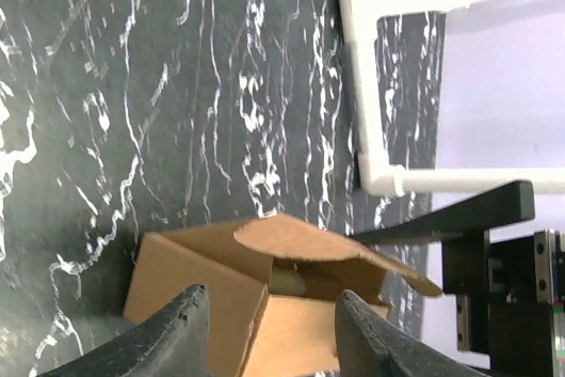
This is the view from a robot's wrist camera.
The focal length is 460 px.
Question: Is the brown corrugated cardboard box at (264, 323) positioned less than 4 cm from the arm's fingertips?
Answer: no

